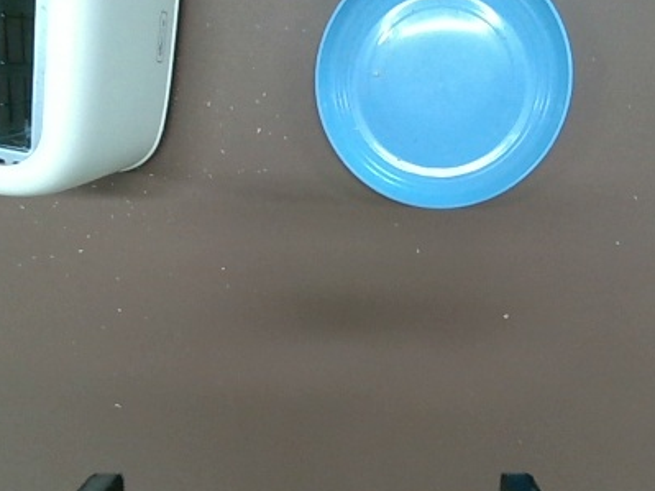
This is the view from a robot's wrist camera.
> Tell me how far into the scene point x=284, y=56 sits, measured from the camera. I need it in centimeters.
52.0 centimeters.
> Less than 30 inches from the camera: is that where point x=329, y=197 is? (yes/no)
Yes.
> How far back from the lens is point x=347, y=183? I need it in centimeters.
54.5 centimeters.
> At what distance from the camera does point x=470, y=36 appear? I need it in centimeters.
49.5 centimeters.
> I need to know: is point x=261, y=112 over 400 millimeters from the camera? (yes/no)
Yes.
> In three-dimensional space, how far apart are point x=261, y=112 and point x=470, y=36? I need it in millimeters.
179 millimeters.
